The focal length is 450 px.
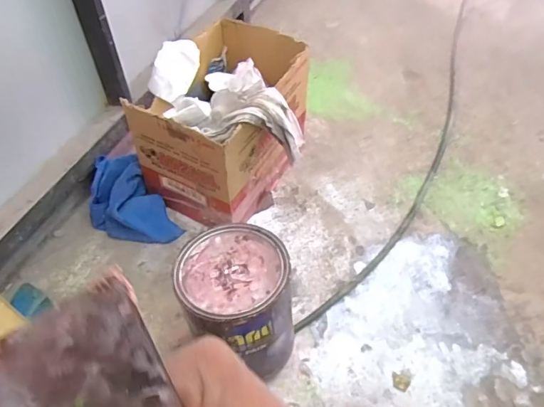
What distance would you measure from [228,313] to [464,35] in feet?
3.90

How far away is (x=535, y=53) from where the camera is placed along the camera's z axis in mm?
1268

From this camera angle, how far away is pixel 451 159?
3.327 feet

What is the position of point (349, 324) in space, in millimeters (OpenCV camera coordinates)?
(136, 211, 775)

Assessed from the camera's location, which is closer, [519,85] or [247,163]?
[247,163]

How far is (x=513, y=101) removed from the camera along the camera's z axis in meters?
1.16

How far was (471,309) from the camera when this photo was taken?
783 millimetres

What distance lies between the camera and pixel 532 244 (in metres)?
0.86

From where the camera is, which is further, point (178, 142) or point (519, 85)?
point (519, 85)

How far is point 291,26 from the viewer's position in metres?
1.36

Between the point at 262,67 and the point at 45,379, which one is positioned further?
the point at 262,67

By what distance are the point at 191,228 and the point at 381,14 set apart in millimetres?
997

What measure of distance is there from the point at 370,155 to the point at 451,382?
518mm

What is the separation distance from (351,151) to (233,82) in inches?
15.27

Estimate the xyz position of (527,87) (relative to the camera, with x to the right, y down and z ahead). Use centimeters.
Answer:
(68.0, -30.9, 118.4)

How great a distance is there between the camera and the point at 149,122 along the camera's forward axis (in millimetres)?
757

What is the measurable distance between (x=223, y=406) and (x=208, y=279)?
444mm

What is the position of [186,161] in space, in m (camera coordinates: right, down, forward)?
(-0.150, -0.074, 0.780)

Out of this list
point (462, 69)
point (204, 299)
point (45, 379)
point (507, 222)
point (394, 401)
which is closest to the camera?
point (45, 379)

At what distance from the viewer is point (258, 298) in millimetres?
583

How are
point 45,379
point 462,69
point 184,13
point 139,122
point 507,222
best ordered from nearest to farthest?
point 45,379 < point 139,122 < point 507,222 < point 184,13 < point 462,69

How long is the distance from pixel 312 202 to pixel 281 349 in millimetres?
353

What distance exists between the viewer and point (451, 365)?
721 mm
